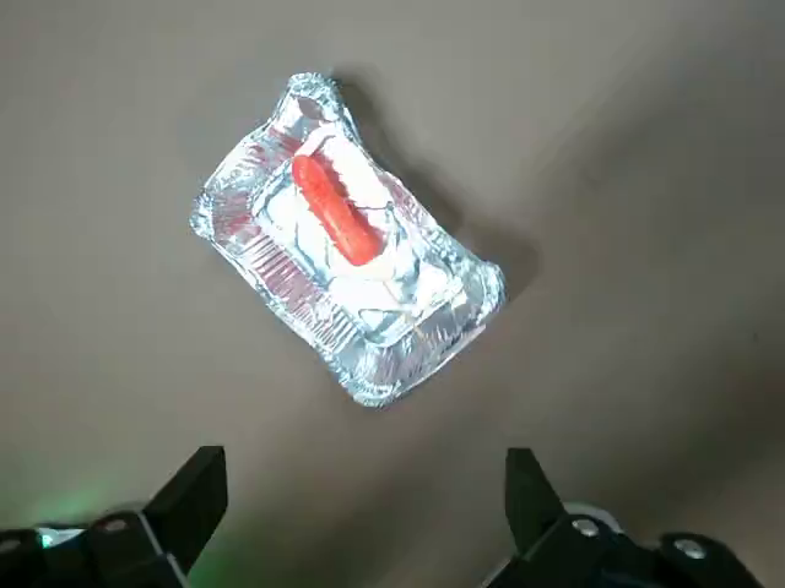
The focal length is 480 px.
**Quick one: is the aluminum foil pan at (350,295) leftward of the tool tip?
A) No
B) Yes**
B

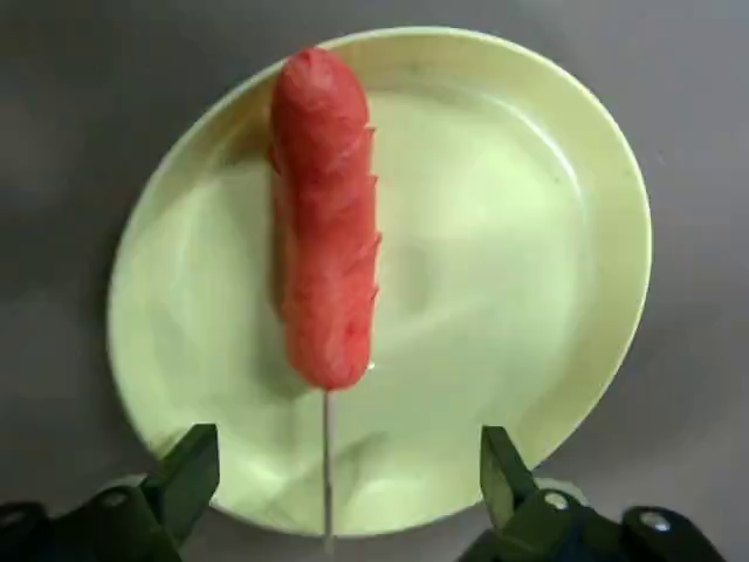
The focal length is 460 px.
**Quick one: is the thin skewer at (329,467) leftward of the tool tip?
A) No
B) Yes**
B

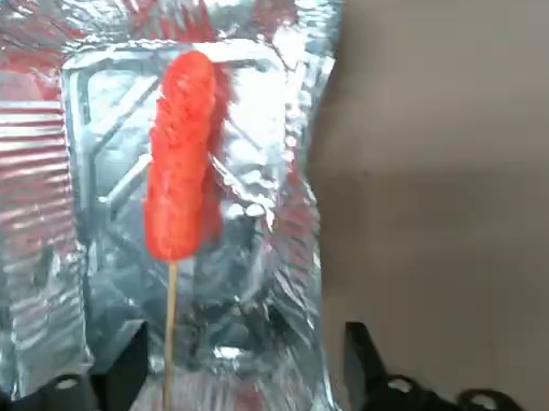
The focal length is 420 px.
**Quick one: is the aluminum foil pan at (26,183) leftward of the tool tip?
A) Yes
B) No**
A

